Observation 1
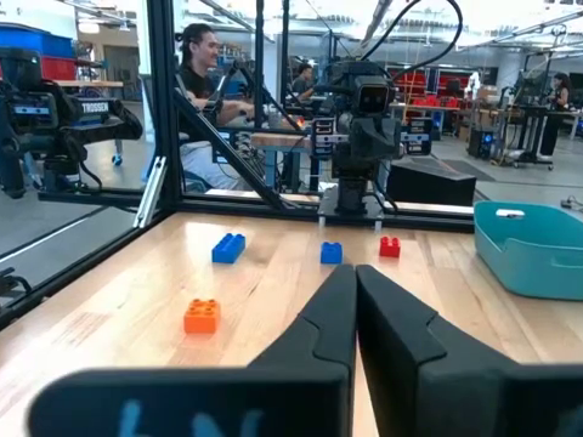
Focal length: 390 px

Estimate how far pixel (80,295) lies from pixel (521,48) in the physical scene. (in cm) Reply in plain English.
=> They're about 503.6 centimetres apart.
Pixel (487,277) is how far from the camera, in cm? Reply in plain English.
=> Somewhere near 55.3 centimetres.
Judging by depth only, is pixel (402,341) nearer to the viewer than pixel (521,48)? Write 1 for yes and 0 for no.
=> 1
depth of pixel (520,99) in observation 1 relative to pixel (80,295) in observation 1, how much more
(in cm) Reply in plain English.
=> 373.1 centimetres, approximately.
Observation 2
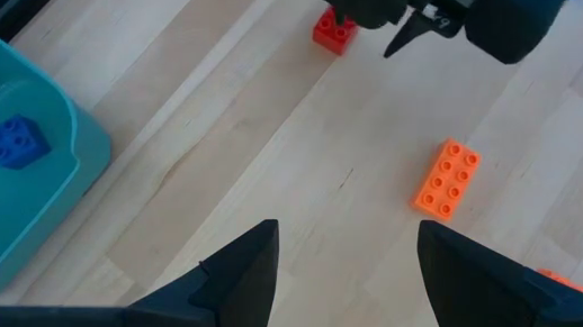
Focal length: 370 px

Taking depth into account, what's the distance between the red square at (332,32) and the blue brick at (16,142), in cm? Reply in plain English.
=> It's about 27.7 centimetres.
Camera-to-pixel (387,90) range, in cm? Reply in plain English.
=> Somewhere near 33.2 centimetres.
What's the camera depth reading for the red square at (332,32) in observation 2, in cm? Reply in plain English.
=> Its depth is about 32.5 centimetres.
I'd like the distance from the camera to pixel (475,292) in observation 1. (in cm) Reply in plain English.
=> I'd estimate 50.9 centimetres.
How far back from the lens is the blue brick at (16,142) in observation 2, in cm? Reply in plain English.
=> Roughly 30.4 centimetres.
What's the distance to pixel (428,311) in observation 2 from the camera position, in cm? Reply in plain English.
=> Roughly 29.7 centimetres from the viewpoint.
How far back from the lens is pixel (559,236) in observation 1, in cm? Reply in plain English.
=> The camera is 59.7 centimetres from pixel (559,236) in observation 1.
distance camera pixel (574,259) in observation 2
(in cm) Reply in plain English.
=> Maybe 30.3 centimetres.
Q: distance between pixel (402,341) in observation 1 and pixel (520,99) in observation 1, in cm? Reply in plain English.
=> roughly 507.1 centimetres
